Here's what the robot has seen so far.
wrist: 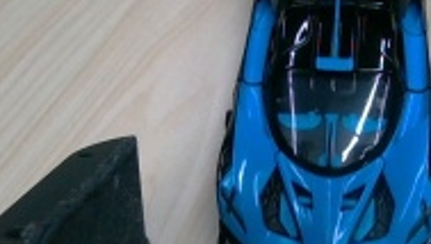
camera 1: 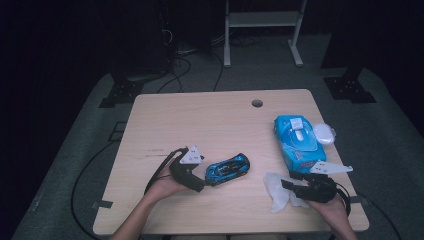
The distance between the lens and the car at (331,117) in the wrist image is 14.8cm.
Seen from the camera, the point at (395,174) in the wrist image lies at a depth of 13.7cm.
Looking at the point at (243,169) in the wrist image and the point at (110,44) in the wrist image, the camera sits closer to the point at (243,169) in the wrist image.
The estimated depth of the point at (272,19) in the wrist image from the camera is 17.2cm.
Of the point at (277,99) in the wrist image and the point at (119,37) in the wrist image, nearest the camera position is the point at (277,99) in the wrist image.
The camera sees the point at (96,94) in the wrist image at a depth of 20.2cm.
